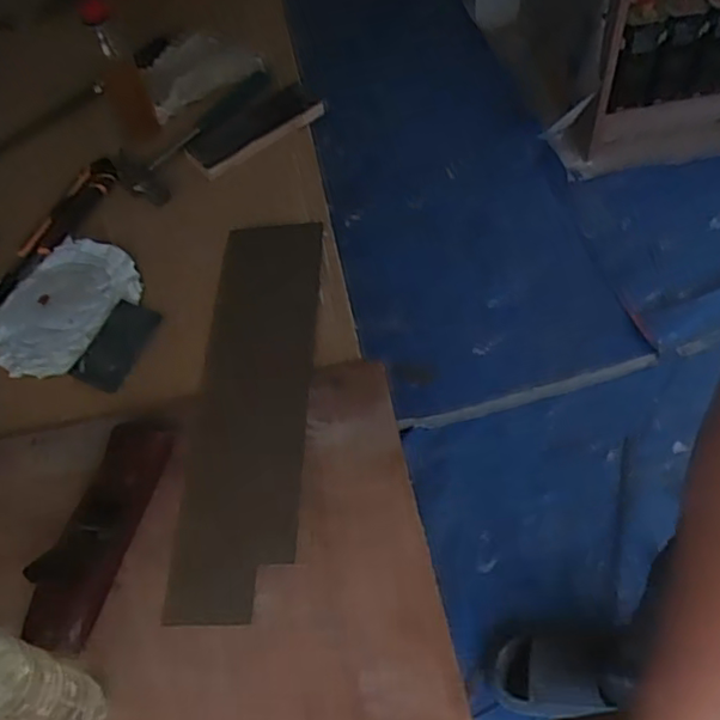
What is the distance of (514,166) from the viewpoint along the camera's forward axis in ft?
5.323

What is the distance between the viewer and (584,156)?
67.40 inches

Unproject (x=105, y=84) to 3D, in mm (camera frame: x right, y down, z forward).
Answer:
(-308, -334, 899)

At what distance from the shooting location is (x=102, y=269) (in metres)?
0.824

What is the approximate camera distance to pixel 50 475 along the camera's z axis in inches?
27.32

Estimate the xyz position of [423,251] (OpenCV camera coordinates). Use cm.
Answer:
(13.5, -22.8, 156.2)

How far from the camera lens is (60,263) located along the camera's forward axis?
833mm

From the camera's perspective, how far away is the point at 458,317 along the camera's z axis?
1.495 m

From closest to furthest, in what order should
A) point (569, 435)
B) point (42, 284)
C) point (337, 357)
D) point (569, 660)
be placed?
point (337, 357)
point (42, 284)
point (569, 660)
point (569, 435)

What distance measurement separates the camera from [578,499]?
1272 mm

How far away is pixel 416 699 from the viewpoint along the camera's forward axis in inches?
21.24

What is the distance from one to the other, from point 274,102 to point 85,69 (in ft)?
0.745

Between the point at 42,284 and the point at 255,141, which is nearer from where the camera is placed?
the point at 42,284

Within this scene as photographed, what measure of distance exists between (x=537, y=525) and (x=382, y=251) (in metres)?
0.660

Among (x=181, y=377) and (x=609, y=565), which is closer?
(x=181, y=377)

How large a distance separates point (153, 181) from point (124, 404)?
314 mm

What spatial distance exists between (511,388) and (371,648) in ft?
3.180

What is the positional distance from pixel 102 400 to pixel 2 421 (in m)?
0.108

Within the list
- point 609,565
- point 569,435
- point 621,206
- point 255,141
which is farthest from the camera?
point 621,206

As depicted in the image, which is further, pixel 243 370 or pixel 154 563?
pixel 243 370

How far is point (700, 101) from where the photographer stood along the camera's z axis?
1695mm

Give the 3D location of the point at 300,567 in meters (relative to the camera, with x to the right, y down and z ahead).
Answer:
(-0.049, 0.171, 0.610)

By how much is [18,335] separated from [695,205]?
1382mm
